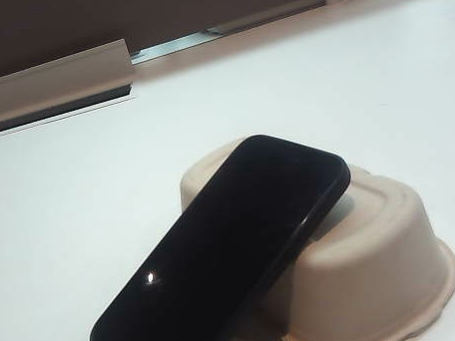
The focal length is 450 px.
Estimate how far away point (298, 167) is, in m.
0.241
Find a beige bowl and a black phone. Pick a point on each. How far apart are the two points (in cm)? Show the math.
Beige bowl: pixel (373, 279), depth ≈ 21.8 cm
Black phone: pixel (246, 224), depth ≈ 23.7 cm
Gap across the image ≈ 6.3 cm
Depth gap = 23.7 − 21.8 = 1.9 cm
Distance = √(gap across the image² + depth gap²) = √(6.3² + 1.9²) = 6.6 cm
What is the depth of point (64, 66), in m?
0.718
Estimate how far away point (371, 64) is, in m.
0.493
